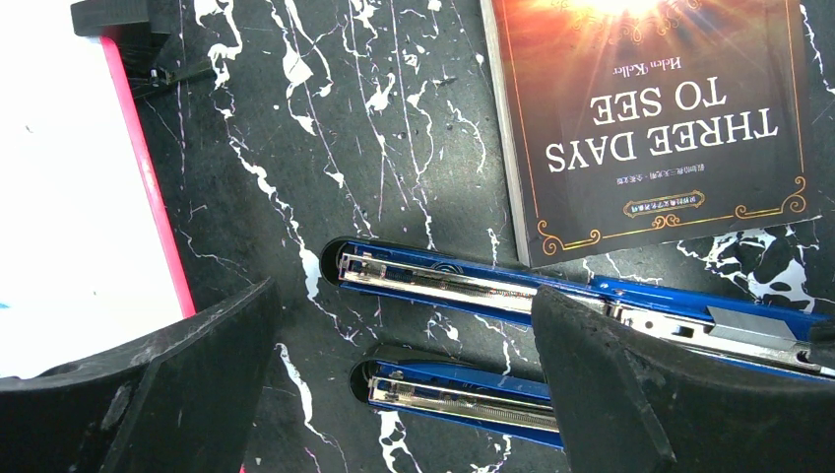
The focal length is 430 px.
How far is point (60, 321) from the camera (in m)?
0.175
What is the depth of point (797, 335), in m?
0.196
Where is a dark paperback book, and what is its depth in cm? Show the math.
Pixel: (650, 118)
Edges: (509, 134), (806, 94)
Size in the image = sqrt((806 - 509)^2 + (134 - 94)^2) = 300 px
Real size ≈ 14.1 cm
Distance from the camera = focal length * real size / size in the image = 430 * 14.1 / 300 = 20.2 cm
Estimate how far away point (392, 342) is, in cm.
23.6
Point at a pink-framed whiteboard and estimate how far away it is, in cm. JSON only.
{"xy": [69, 197], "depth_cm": 17.8}
